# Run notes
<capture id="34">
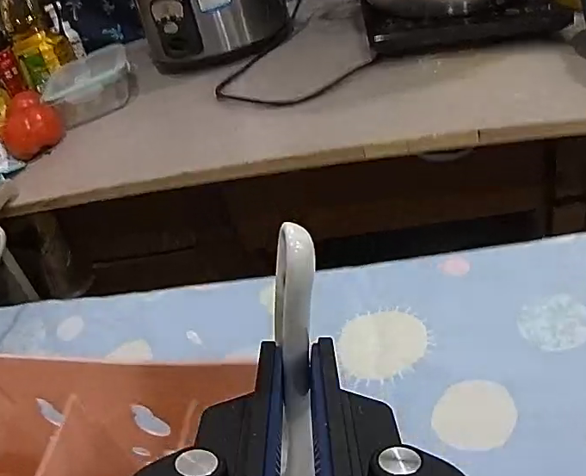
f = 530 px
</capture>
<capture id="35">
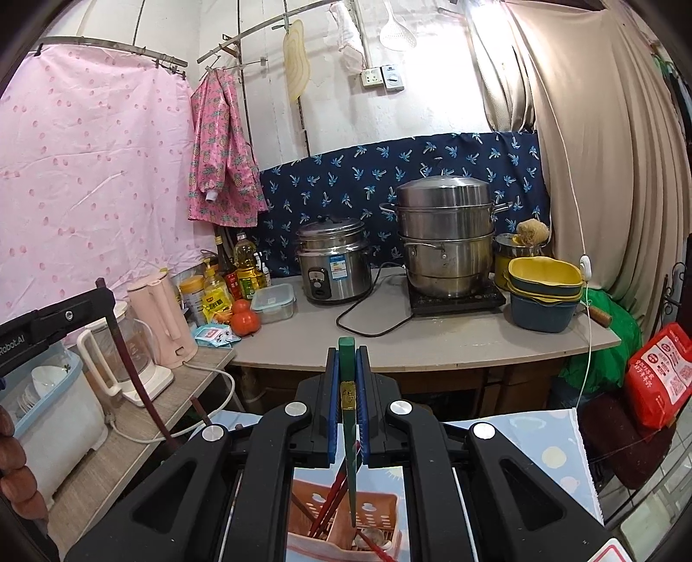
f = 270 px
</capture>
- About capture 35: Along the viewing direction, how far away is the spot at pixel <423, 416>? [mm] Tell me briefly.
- Approximately 73mm.
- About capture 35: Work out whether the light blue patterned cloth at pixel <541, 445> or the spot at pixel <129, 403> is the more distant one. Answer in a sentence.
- The spot at pixel <129, 403> is the farther one.
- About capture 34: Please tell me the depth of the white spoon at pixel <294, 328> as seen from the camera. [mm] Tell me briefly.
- Roughly 116mm.
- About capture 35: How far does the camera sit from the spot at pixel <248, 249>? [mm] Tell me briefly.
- Maybe 952mm.
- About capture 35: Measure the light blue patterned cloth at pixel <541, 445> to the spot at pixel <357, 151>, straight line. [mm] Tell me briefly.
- Around 1063mm.
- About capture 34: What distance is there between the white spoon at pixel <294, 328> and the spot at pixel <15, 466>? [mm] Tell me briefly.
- About 213mm, straight-line.
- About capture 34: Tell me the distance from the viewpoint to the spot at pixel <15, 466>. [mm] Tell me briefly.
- Roughly 235mm from the viewpoint.
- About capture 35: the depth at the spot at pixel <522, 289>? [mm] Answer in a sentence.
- The spot at pixel <522, 289> sits about 545mm away.
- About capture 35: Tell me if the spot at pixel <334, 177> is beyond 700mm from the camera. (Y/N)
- Y
